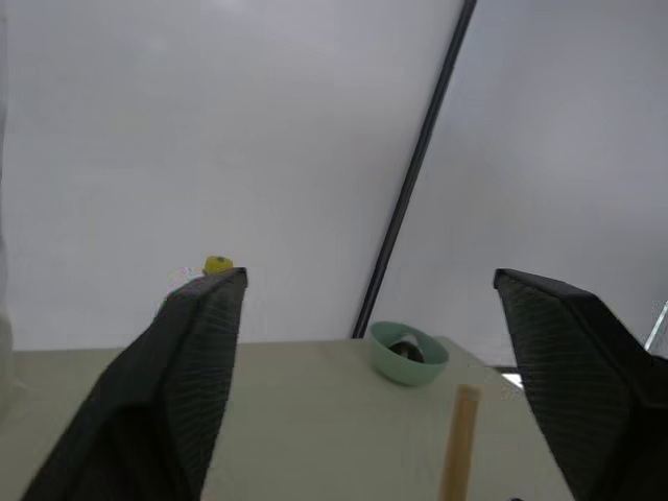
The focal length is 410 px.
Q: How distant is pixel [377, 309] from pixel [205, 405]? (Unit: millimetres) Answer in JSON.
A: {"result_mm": 906}
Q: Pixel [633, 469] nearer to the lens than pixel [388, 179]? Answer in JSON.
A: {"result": true}
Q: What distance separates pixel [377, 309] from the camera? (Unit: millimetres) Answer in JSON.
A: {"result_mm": 964}
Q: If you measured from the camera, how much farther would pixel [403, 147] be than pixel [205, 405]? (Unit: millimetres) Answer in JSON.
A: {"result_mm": 769}
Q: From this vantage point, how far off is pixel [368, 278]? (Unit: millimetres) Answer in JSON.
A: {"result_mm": 915}
